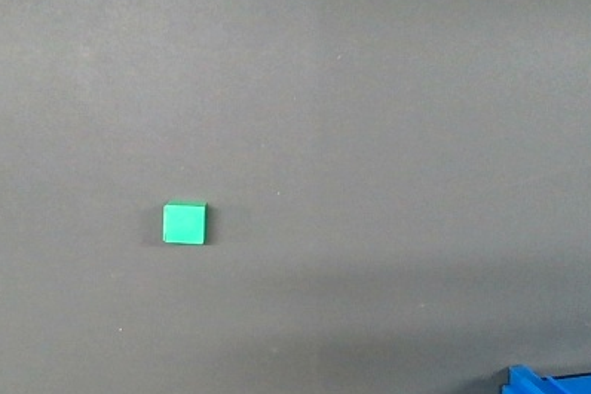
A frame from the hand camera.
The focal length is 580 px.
how wide the green cube is? Measure in cm. A rough figure will do. Number only.
Answer: 4
